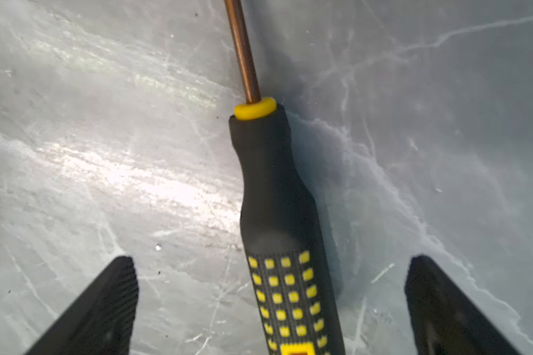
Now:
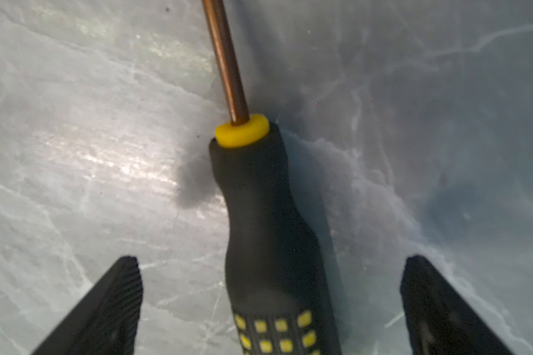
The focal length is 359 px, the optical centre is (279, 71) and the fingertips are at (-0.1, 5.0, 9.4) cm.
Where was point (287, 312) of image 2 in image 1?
[290, 251]
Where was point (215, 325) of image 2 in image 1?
[227, 285]
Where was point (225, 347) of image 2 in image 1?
[235, 306]
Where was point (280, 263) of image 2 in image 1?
[285, 211]
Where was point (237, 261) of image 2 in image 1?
[249, 210]
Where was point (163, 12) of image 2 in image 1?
[193, 16]
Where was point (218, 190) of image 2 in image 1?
[234, 156]
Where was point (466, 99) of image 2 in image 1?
[430, 84]
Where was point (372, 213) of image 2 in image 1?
[359, 180]
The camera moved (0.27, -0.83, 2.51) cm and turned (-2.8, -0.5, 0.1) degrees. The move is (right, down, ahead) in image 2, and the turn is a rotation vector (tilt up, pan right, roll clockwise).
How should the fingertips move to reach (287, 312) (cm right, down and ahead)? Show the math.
In image 1: (290, 251)
Lens distortion: small
Without the rotation = (290, 251) rotated by (2.8, 0.5, -0.1) degrees = (293, 230)
Parallax in y = 230 − 312 = -82 px
Pixels from centre = 230 − 71 = 159 px
Depth = (focal length × move down − pixels from centre × move ahead) ÷ parallax = (359 × (-0.83) − 159 × 2.51) ÷ (-82) = (-297.97 − 399.09) ÷ (-82) = -697.06 ÷ (-82) = 8.5 cm
Right of the camera ≈ 0.2 cm
Down from the camera ≈ 5.4 cm
From the fingertips = (right, down, depth) − fingertips = (0.2, 5.4, 8.5) − (-0.1, 5.0, 9.4) = (0.3, 0.4, -0.9) cm
Between the fingers? yes
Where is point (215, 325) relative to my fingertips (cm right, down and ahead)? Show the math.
In image 1: (227, 285)
Lens distortion: small
Without the rotation = (227, 285) rotated by (2.8, 0.5, -0.1) degrees = (232, 262)
Parallax in y = 262 − 325 = -63 px
Pixels from centre = 262 − 71 = 191 px
Depth = (focal length × move down − pixels from centre × move ahead) ÷ parallax = (359 × (-0.83) − 191 × 2.51) ÷ (-63) = (-297.97 − 479.41) ÷ (-63) = -777.38 ÷ (-63) = 12.3 cm
Right of the camera ≈ -2.2 cm
Down from the camera ≈ 8.2 cm
From the fingertips = (right, down, depth) − fingertips = (-2.2, 8.2, 12.3) − (-0.1, 5.0, 9.4) = (-2.1, 3.2, 2.9) cm
Between the fingers? no
